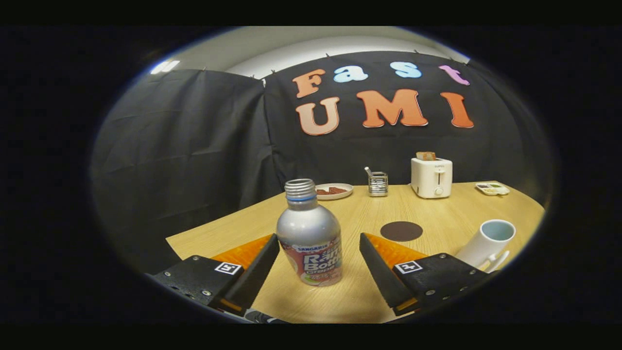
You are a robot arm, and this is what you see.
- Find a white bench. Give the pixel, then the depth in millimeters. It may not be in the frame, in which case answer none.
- none
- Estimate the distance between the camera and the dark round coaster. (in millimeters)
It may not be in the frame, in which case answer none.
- 318mm
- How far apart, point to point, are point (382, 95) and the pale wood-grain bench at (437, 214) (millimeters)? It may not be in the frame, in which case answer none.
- 816mm
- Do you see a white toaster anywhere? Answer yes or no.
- Yes
